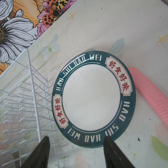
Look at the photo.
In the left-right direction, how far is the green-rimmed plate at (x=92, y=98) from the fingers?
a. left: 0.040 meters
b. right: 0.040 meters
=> b.
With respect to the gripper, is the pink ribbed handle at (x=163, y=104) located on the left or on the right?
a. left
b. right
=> b.
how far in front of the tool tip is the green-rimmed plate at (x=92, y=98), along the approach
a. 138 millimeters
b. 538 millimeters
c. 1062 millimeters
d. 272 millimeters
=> a.
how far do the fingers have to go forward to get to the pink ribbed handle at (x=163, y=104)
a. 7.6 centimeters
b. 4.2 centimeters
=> a.
